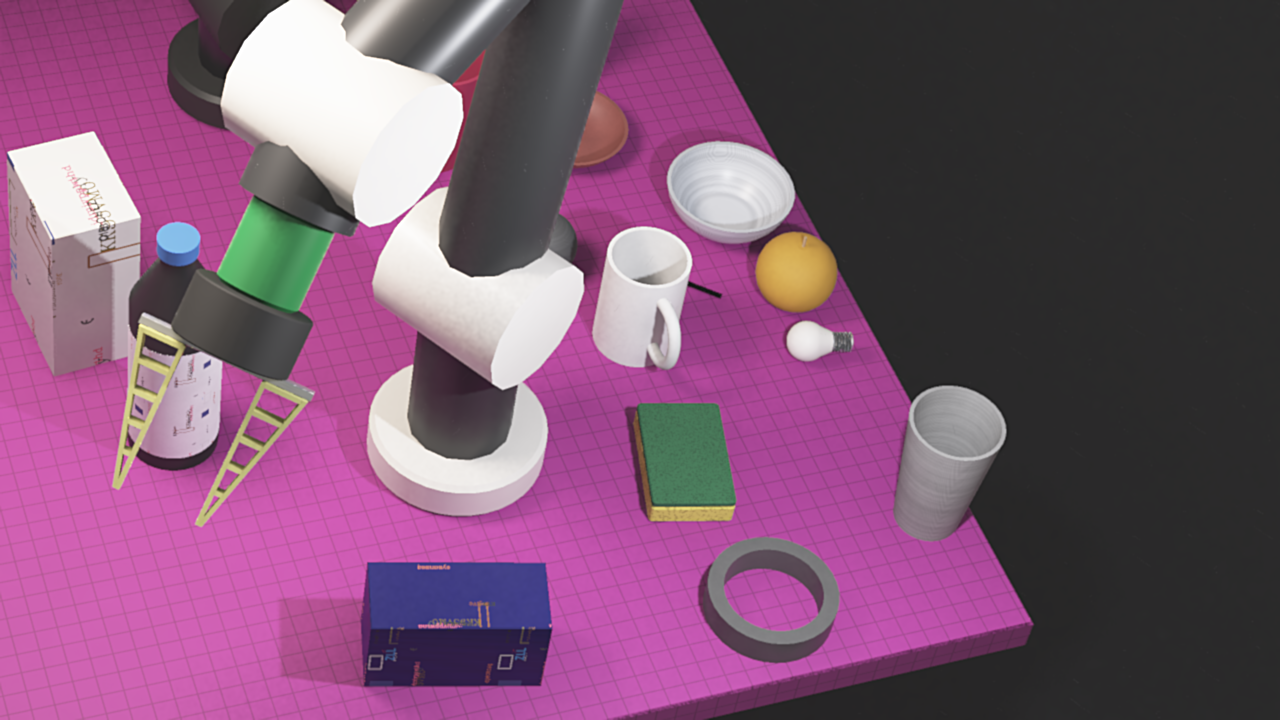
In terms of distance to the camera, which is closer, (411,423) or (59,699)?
(59,699)

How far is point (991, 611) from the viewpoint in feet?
6.93

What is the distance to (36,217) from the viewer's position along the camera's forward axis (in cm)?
204.7

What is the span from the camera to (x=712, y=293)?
90.07 inches

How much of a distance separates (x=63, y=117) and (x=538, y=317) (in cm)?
56.5

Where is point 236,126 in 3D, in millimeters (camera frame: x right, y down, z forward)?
(-256, -148, 1760)

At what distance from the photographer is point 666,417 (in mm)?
2164

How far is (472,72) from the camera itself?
2331mm

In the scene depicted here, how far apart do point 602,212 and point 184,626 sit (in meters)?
0.55

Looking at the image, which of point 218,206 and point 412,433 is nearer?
point 412,433

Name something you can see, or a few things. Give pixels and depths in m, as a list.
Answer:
- bulb [816,341]: 2.237 m
- cup [945,459]: 2.063 m

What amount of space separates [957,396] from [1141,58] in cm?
195.2

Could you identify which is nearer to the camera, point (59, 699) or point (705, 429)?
point (59, 699)

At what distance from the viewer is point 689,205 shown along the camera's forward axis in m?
2.35

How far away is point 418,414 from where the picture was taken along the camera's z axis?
207.9 cm

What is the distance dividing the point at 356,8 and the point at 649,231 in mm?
508

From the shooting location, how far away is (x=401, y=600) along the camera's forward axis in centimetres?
195.1

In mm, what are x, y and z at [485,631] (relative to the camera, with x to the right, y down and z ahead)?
(-109, 191, 1948)
